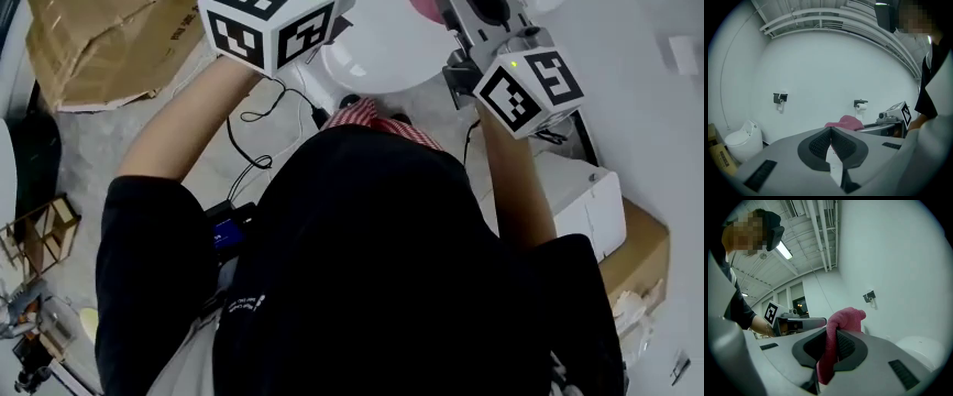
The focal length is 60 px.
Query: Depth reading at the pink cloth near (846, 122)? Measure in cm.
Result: 12.7
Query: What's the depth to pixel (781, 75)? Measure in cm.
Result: 72.5
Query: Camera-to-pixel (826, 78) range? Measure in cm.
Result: 76.8
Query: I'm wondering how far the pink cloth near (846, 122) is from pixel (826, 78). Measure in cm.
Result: 72.4
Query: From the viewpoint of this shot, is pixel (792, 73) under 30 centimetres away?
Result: No.
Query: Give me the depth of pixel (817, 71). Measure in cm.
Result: 76.6
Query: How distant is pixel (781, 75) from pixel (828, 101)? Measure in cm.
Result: 84.7
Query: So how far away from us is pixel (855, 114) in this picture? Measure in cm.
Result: 76.2
